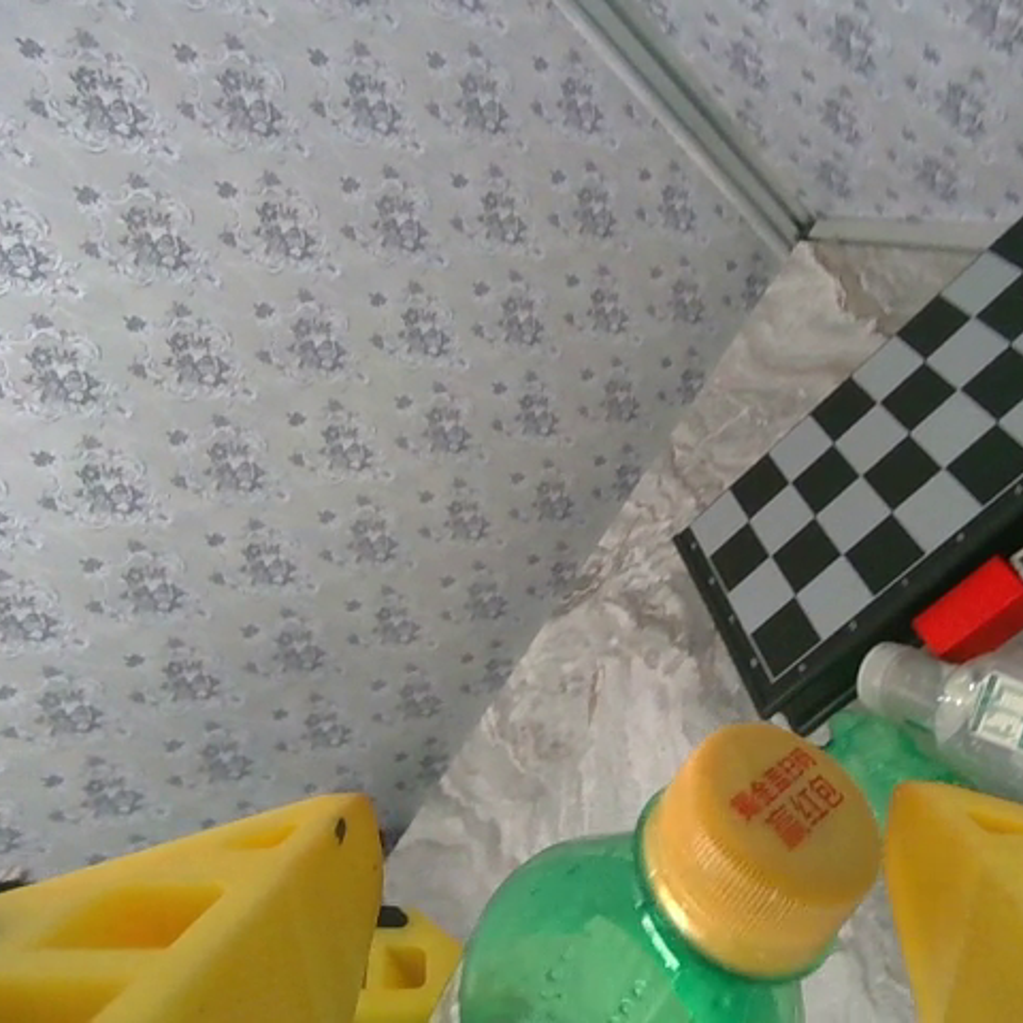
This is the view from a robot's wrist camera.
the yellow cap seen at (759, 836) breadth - 0.029 metres
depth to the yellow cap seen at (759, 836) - 0.109 metres
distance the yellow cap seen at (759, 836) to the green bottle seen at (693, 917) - 0.015 metres
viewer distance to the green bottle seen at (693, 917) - 0.111 metres
